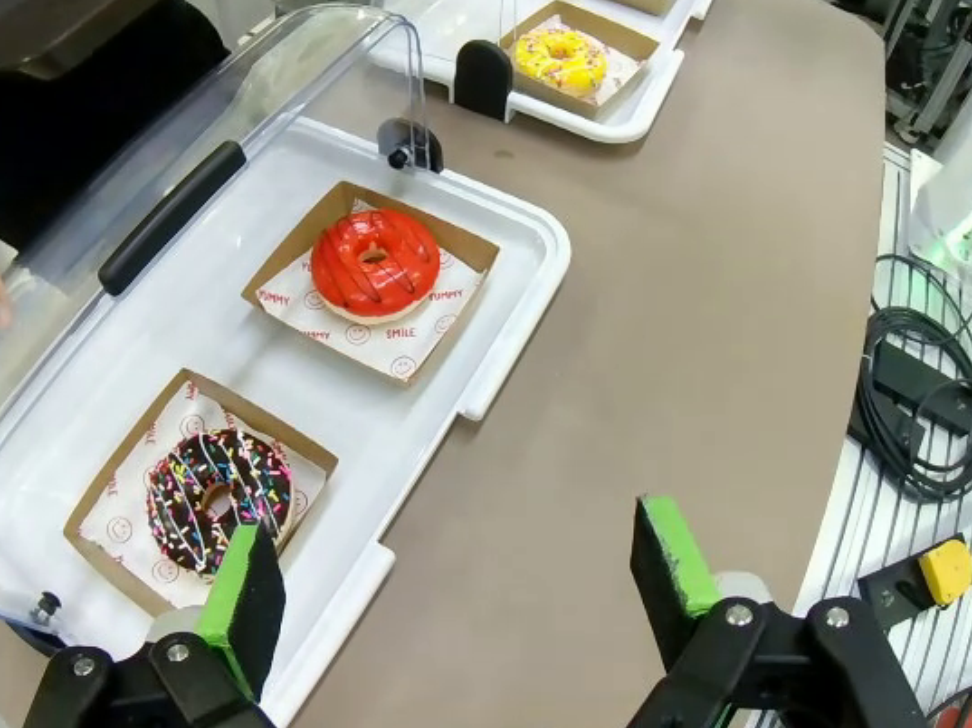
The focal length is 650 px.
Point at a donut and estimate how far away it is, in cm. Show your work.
Pixel: (377, 259)
Edge pixels: (312, 267), (438, 267)
Size in the image = 438 - 312 = 126 px
Actual size ≈ 9.0 cm
Depth = focal length * actual size / size in the image = 650 * 9.0 / 126 = 46.4 cm
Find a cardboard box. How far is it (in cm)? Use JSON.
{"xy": [614, 35], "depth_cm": 64.0}
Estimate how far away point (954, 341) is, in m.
0.62
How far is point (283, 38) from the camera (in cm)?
38.8
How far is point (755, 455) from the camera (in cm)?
42.5
